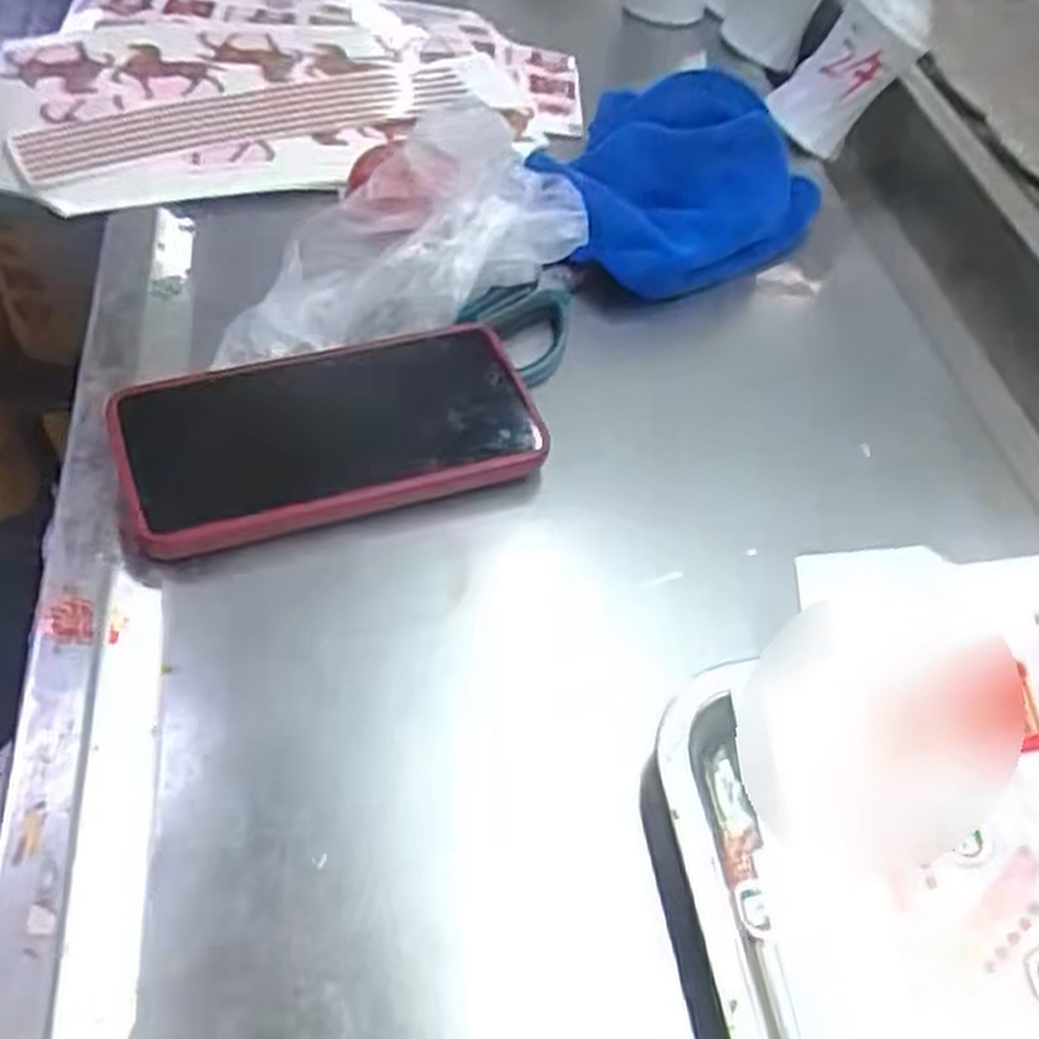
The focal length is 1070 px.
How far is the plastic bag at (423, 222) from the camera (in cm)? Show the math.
Edges: (211, 367), (531, 169)
Physical size ≈ 17.0 cm
Size in pixels = sqrt((531 - 211)^2 + (367 - 169)^2) = 376 px
Distance from the camera = focal length * physical size / size in pixels = 1070 * 17.0 / 376 = 48.4 cm
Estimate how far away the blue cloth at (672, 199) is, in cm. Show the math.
Edges: (570, 257), (788, 158)
Physical size ≈ 12.6 cm
Size in pixels = sqrt((788 - 570)^2 + (257 - 158)^2) = 239 px
Distance from the camera = focal length * physical size / size in pixels = 1070 * 12.6 / 239 = 56.4 cm
